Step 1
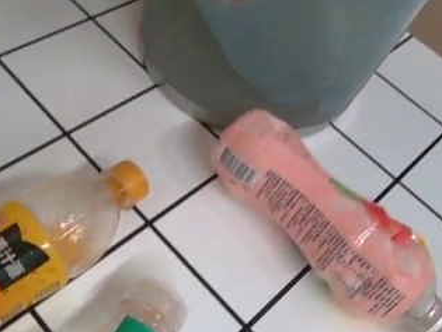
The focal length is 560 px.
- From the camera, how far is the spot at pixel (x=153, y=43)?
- About 18.2 inches
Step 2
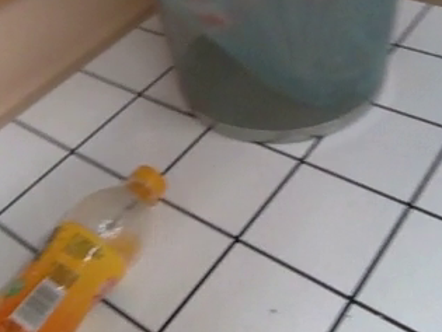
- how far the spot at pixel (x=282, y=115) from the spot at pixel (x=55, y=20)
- About 12.4 inches
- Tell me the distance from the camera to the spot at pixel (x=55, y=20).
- About 25.2 inches
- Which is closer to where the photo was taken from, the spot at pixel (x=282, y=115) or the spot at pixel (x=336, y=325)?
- The spot at pixel (x=336, y=325)
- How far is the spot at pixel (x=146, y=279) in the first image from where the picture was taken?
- About 13.9 inches
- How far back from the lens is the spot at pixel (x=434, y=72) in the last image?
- About 22.0 inches
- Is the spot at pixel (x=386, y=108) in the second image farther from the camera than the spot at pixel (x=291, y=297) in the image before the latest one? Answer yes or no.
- Yes
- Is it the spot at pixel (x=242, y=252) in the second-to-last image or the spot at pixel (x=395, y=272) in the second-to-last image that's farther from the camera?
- The spot at pixel (x=242, y=252) in the second-to-last image
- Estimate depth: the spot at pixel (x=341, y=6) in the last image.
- About 16.2 inches
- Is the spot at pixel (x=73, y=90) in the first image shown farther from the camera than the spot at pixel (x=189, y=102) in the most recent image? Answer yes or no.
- No
